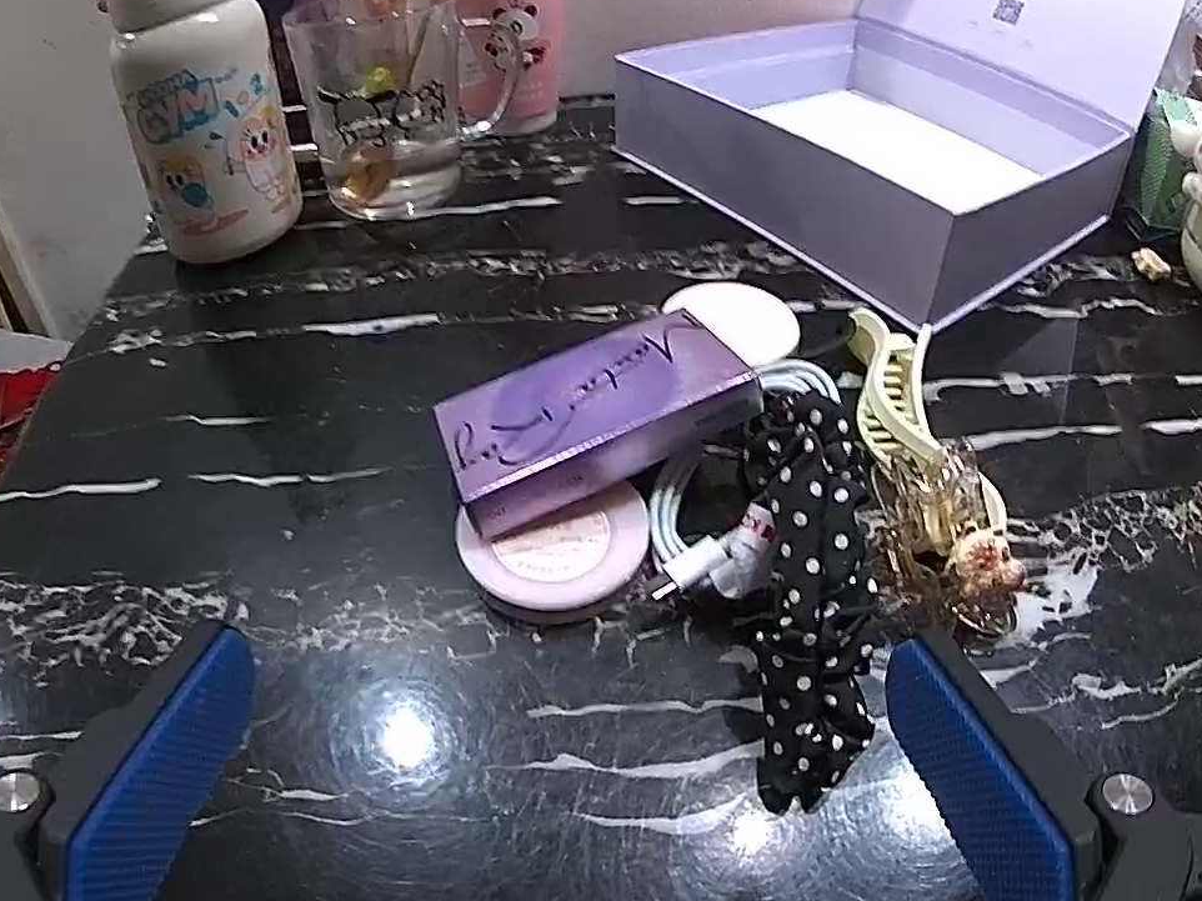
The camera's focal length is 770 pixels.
- Suppose the polka-dot scrunchie and the pink round compact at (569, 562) swapped spots. In the image, which side of the pink round compact would the polka-dot scrunchie then be on: right or left?
- Left
- Moving rightward in the image from the polka-dot scrunchie, is the gripper heading toward or away from the pink round compact?
- Away from
- Making a collage where they overlap and the real depth order is kept, which of the polka-dot scrunchie or the cartoon bottle at (188, 54) goes behind?
- The cartoon bottle
